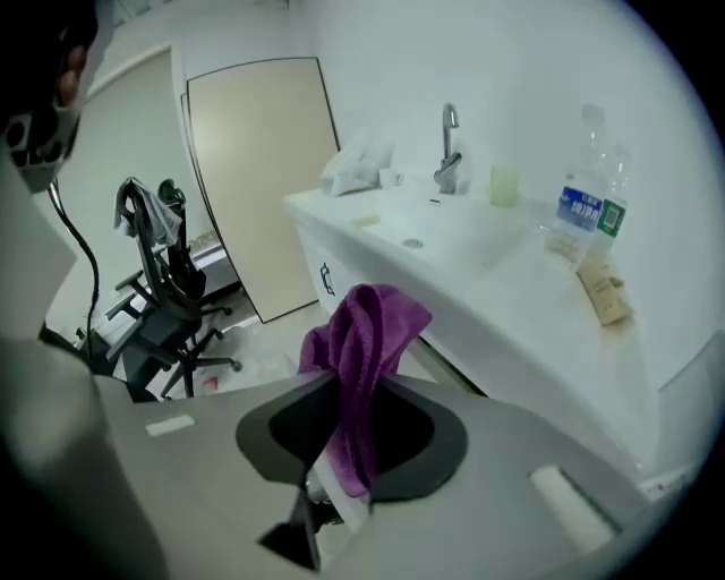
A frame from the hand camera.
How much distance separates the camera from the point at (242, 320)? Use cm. 132.5 cm
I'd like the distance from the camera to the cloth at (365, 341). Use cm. 9.0 cm
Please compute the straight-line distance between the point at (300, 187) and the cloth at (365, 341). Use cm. 122.1 cm
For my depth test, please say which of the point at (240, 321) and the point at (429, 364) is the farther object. The point at (240, 321)
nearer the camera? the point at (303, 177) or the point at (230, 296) The point at (303, 177)
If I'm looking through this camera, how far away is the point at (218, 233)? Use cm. 90.2 cm
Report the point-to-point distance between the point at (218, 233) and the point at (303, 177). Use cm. 67.4 cm
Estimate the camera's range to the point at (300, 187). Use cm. 100.9 cm
